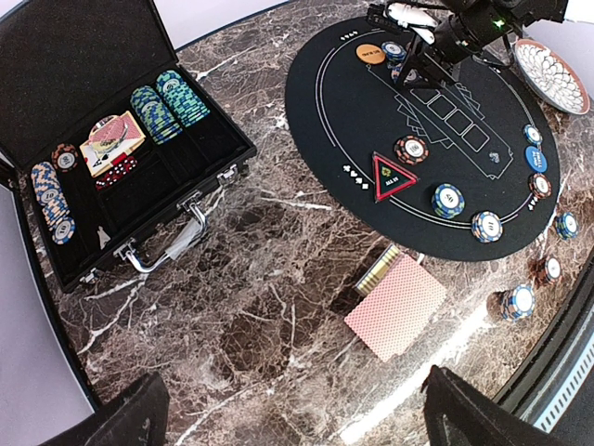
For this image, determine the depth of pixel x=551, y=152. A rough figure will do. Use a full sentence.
The depth of pixel x=551, y=152 is 41 cm.

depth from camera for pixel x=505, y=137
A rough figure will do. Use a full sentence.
Seen from the camera, pixel x=505, y=137 lies at a depth of 42 cm.

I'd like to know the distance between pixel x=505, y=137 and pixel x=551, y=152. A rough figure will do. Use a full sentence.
Going straight from pixel x=505, y=137 to pixel x=551, y=152 covers 11 cm.

